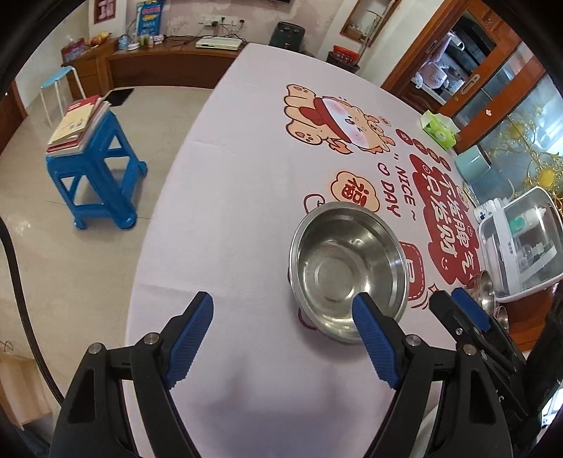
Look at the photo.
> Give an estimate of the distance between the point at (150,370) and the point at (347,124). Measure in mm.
roughly 470 mm
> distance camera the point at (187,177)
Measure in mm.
roughly 241 mm
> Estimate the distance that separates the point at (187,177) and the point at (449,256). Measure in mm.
roughly 486 mm
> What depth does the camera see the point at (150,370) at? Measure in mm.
roughly 55 mm
